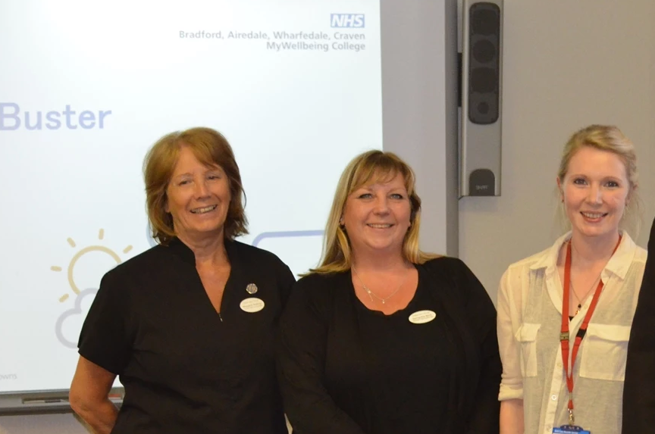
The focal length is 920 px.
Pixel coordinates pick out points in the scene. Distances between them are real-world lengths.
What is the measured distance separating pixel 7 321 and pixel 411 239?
1643 mm

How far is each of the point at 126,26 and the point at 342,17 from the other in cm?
75

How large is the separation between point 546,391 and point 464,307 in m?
0.30

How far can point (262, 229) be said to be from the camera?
333 centimetres

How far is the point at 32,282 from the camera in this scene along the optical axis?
3249 mm

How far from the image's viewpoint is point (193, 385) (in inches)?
83.4

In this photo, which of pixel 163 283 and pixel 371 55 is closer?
pixel 163 283

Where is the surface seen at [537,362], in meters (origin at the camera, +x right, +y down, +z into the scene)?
(0.46, 0.32, 2.00)

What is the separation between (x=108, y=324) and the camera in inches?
86.4

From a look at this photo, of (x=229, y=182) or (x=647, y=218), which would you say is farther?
(x=647, y=218)

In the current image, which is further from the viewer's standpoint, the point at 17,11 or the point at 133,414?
the point at 17,11

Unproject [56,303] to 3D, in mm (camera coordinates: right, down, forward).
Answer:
(-930, 301, 3254)

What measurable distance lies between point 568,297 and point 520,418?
0.31 metres

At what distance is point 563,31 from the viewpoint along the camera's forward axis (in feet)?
11.4

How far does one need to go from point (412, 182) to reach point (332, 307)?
0.37 m

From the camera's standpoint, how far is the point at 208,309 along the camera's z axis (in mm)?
2173

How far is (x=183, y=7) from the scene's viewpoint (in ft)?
10.9

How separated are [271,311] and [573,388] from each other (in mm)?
735

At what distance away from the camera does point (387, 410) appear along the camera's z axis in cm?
206

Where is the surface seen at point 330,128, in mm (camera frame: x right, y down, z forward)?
(15, -316, 3350)

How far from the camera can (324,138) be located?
132 inches
